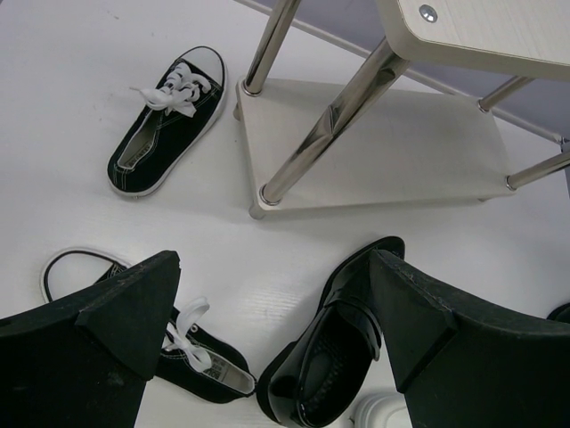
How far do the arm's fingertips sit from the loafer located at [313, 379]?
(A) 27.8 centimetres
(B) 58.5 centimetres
A
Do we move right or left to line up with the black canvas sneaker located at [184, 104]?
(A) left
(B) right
A
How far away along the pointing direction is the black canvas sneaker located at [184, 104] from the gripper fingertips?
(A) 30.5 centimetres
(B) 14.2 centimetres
A
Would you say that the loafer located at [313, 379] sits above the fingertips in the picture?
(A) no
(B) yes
A
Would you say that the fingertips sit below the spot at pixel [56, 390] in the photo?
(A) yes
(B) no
B
